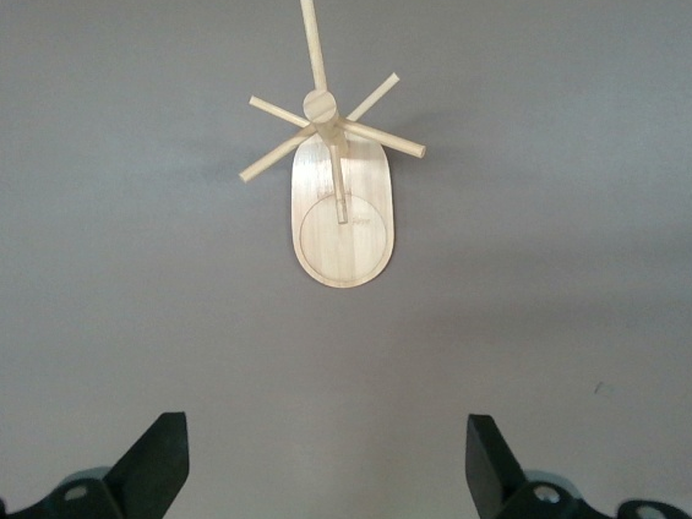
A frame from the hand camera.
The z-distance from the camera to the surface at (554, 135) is 62.7 centimeters.
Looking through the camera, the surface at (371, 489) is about 69.6 centimeters away.
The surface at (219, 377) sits 68.4 centimeters from the camera.
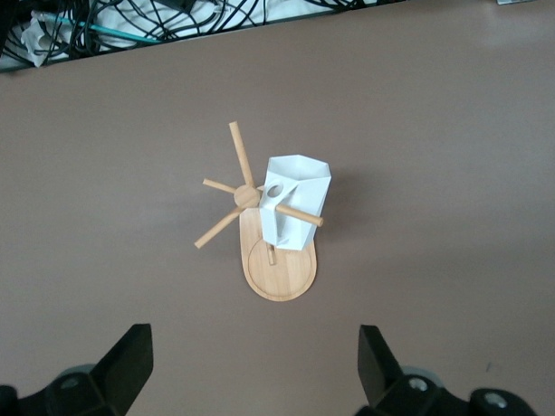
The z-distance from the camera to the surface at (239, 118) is 66.6 centimeters.
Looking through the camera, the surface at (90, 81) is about 69.0 centimeters away.
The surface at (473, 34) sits 63.0 centimeters from the camera.
